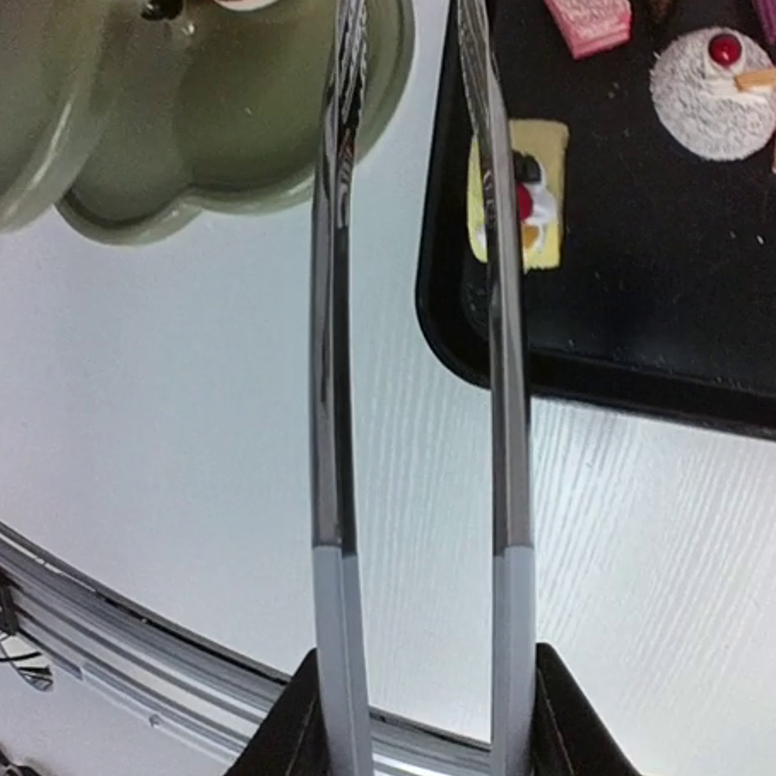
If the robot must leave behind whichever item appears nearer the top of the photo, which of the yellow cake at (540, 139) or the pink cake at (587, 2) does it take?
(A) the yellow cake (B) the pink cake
(A)
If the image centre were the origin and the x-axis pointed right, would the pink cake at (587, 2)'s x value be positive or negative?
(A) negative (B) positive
(B)
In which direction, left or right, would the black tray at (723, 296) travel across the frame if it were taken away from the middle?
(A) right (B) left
(A)
